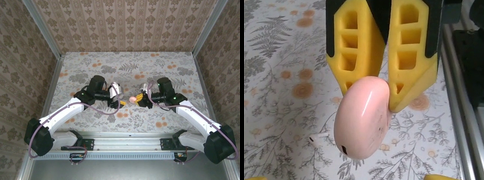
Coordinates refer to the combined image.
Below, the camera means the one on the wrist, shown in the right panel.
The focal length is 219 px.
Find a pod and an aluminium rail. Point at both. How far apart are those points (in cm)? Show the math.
Pod: pixel (363, 118), depth ≈ 10.5 cm
Aluminium rail: pixel (474, 139), depth ≈ 32.8 cm
Offset in the image plane ≈ 19.6 cm
Depth offset = 32.8 − 10.5 = 22.3 cm
Straight-line distance = √(offset in the image plane² + depth offset²) = √(19.6² + 22.3²) = 29.7 cm
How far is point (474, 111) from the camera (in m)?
0.36
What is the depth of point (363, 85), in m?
0.11
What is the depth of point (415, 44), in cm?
11.4
